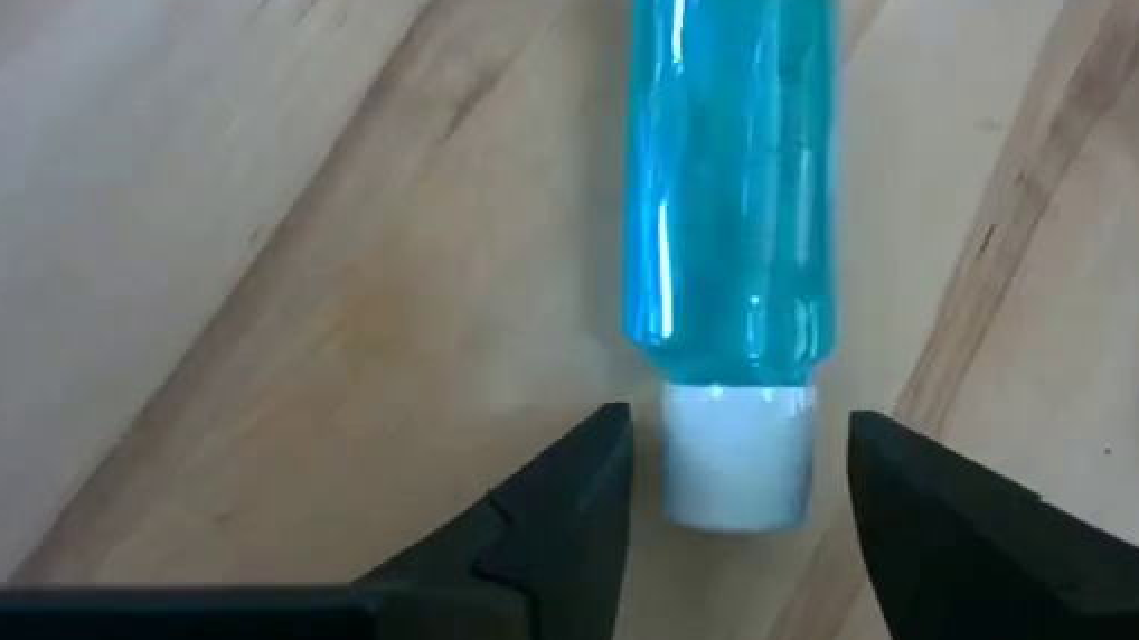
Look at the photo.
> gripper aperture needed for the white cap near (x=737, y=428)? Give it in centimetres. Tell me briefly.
Something like 2.1 cm.
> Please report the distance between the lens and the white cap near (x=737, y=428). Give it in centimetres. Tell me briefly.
The camera is 9.8 cm from the white cap near (x=737, y=428).
